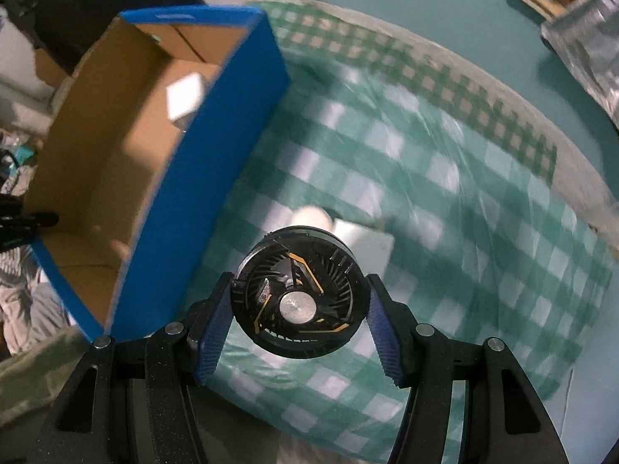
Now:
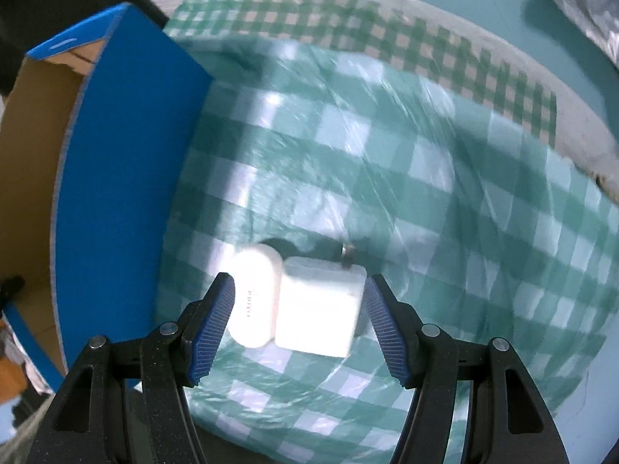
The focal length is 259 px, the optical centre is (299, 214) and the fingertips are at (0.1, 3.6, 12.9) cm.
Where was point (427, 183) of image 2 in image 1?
[438, 184]
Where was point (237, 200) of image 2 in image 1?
[300, 175]
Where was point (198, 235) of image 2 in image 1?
[260, 198]
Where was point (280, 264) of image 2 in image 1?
[329, 224]
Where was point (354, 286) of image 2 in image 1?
[384, 248]
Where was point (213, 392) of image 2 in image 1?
[235, 346]
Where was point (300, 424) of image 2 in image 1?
[312, 382]
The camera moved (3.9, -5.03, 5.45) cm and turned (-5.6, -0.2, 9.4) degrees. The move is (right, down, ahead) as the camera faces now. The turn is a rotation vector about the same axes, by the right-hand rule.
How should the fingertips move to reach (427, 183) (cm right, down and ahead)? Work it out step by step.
Match in image 1: (438, 184)
Lens distortion: too large to triangulate
Estimated depth ≈ 16.3 cm
Right of the camera ≈ 8.9 cm
Down from the camera ≈ -2.2 cm
From the fingertips = (right, down, depth) - fingertips = (8.9, -2.2, 16.3) - (0.1, 3.6, 12.9) = (8.8, -5.8, 3.4) cm
Between the fingers? no
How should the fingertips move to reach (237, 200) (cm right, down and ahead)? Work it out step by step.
Match in image 1: (300, 175)
Lens distortion: small
Corrected for the turn = (300, 175) rotated by (5.6, 0.2, -9.4) degrees = (292, 149)
Shift in x = 292 - 237 = 55 px
Pixels from centre = 292 - 299 = -7 px
Depth = (focal length · move right - pixels from centre · move ahead) / shift = (259 · 3.9 - (-7) · 5.45) / 55 = (1010.1 - (-38.15)) / 55 = 1048.25 / 55 = 19.1 cm
Right of the camera = (x - centre x) · depth / focal length = (237 - 299) · 19.1 / 259 = -4.6 cm
Down from the camera = (y - centre y) · depth / focal length = (200 - 214) · 19.1 / 259 = -1.0 cm
From the fingertips = (right, down, depth) - fingertips = (-4.6, -1.0, 19.1) - (0.1, 3.6, 12.9) = (-4.7, -4.6, 6.2) cm
Between the fingers? no
